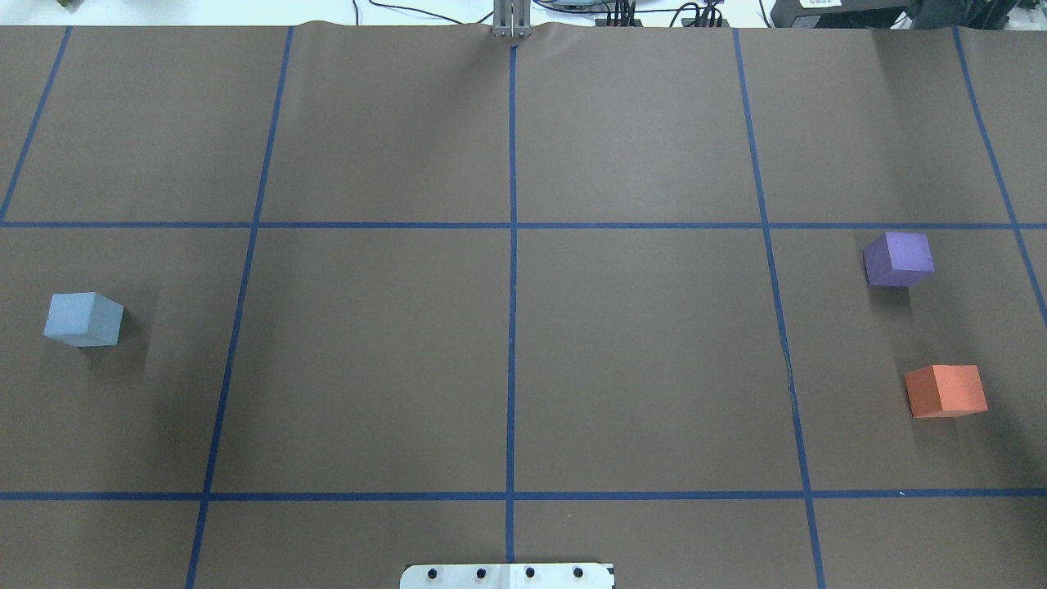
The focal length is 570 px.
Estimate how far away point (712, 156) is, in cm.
95.1
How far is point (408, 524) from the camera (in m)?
0.74
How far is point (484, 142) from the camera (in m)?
0.96
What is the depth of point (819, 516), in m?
0.76
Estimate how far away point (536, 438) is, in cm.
78.7
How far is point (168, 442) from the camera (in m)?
0.78
